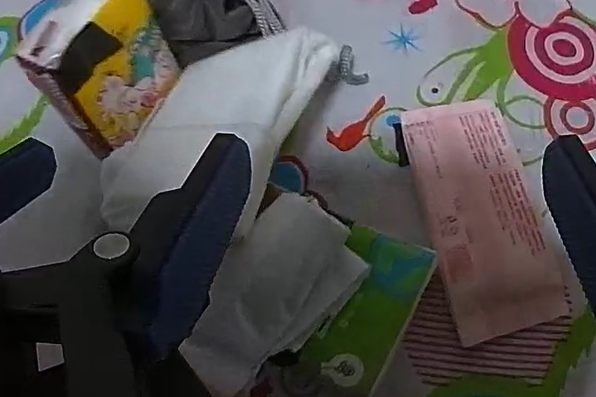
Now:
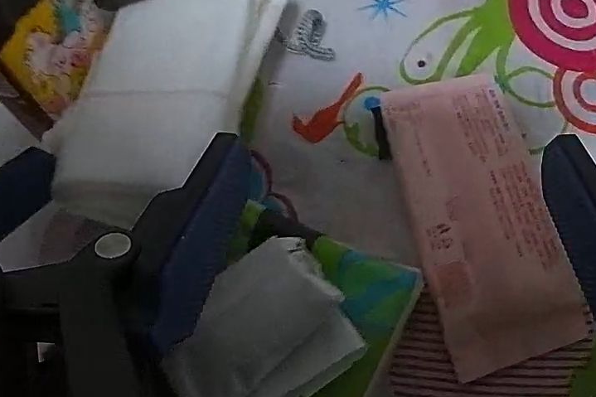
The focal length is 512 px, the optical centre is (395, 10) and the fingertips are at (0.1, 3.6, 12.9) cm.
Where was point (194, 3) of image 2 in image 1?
[251, 56]
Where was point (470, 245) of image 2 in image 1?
[473, 234]
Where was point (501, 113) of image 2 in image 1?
[500, 131]
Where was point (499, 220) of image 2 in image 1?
[497, 214]
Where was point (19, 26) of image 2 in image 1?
[96, 70]
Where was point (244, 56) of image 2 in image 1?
[290, 97]
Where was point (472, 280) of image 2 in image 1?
[474, 262]
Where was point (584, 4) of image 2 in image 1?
[573, 45]
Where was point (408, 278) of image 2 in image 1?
[427, 258]
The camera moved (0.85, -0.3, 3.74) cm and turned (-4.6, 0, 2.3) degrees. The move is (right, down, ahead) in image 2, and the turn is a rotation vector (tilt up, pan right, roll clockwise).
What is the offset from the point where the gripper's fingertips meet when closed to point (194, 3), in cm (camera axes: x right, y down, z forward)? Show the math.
Match in image 1: (251, 56)
Lens distortion: too large to triangulate
Depth ≈ 16.4 cm
Right of the camera ≈ -6.8 cm
Down from the camera ≈ -0.2 cm
Offset = (right, down, depth) - fingertips = (-6.8, -0.2, 16.4) - (0.1, 3.6, 12.9) = (-6.9, -3.8, 3.5) cm
Between the fingers? no
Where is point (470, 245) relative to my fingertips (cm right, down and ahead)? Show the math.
Match in image 1: (473, 234)
Lens distortion: noticeable, but triangulation still works here
Corrected for the turn = (473, 234) rotated by (4.6, 0, -2.3) degrees = (478, 183)
Shift in y = 183 - 245 = -62 px
Pixels from centre = 183 - 10 = 173 px
Depth = (focal length * move down - pixels from centre * move ahead) / shift = (512 * (-0.3) - 173 * 3.74) / (-62) = (-153.6 - 647.02) / (-62) = -800.62 / (-62) = 12.9 cm
Right of the camera ≈ 2.0 cm
Down from the camera ≈ 6.4 cm
Offset = (right, down, depth) - fingertips = (2.0, 6.4, 12.9) - (0.1, 3.6, 12.9) = (1.9, 2.8, 0.0) cm
Between the fingers? no
